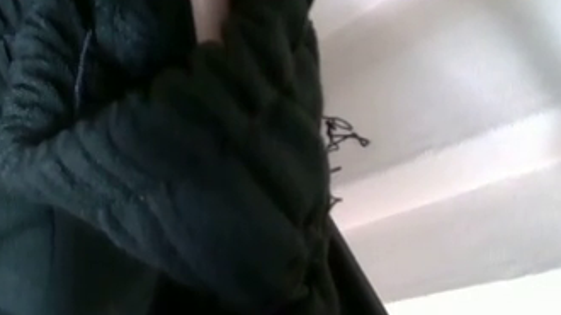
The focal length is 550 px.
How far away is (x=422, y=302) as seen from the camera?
62.1 cm

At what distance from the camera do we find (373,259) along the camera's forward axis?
619 millimetres

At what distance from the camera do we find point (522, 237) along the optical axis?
52.7 cm

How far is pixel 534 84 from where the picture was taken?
1.480ft

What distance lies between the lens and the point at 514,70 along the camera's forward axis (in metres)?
0.452

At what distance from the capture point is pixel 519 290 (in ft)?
1.834

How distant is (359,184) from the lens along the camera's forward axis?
0.578 metres

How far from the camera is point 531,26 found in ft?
1.408

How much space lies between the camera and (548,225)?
1.671 ft
